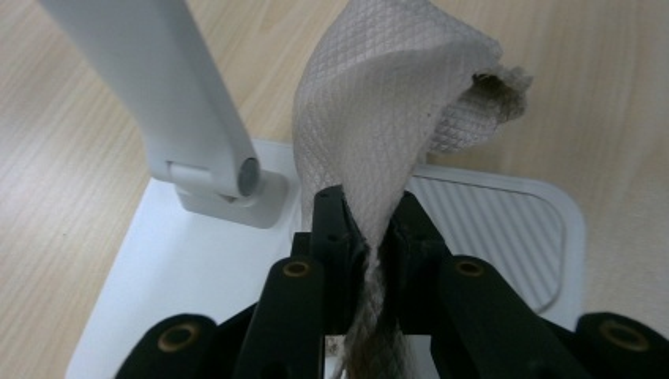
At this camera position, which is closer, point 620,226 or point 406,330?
point 406,330

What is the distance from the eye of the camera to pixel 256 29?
20.5 centimetres

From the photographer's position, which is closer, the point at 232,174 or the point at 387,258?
the point at 387,258

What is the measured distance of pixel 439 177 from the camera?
0.142m

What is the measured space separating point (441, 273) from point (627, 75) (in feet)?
0.462

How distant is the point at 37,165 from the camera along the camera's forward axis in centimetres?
20.3

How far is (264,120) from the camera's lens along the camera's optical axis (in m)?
0.177

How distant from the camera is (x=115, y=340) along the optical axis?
132 millimetres

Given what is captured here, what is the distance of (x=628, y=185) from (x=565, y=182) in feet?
0.067

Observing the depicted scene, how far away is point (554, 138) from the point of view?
0.139 metres

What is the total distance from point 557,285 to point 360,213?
82mm

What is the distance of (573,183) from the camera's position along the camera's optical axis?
0.130 meters

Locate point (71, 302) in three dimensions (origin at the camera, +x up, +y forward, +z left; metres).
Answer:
(-0.053, 0.161, 0.124)

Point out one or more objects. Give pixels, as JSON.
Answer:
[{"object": "beige waffle-weave cloth", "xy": [385, 119]}]

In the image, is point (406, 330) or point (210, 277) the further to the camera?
point (210, 277)

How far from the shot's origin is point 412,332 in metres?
0.079

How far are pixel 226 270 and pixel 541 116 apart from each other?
144mm

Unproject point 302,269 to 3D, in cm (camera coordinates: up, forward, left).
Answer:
(-1.7, 7.1, 0.7)
